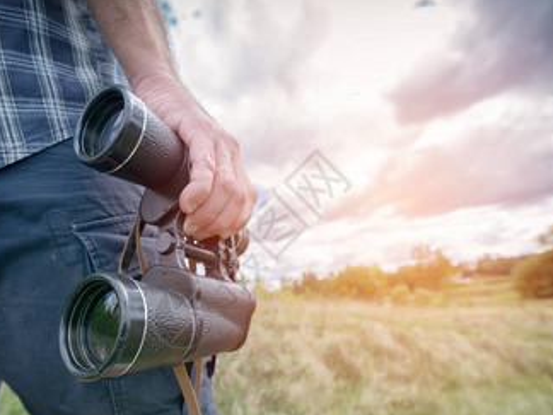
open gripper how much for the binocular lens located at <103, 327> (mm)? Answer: Approximately 51 mm.
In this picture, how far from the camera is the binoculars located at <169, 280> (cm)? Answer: Approximately 27.2 cm.
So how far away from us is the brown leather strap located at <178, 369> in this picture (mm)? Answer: Approximately 277 mm.
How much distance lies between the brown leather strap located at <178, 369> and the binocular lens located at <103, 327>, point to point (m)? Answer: Approximately 0.059 m.
